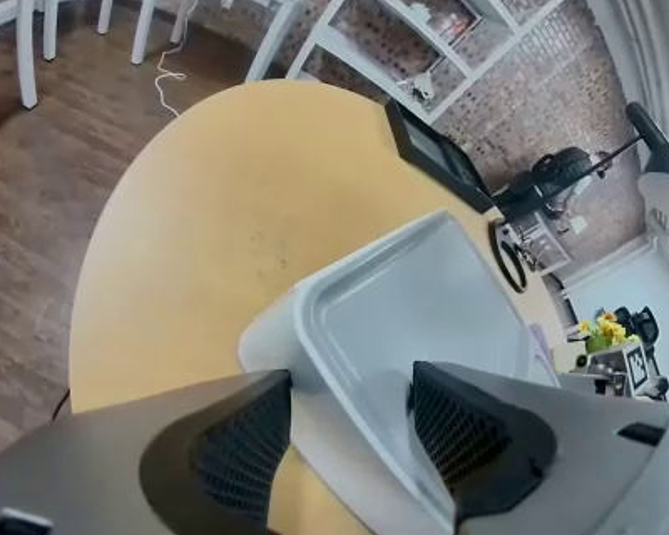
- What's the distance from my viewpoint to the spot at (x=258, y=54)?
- 1.08 metres.
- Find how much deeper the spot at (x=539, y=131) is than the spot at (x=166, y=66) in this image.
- 0.82 metres.
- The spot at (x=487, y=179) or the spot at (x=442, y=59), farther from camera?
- The spot at (x=487, y=179).
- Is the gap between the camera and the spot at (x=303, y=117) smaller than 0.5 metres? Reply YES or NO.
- YES.
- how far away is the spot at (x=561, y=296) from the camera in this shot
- 4.02 metres.
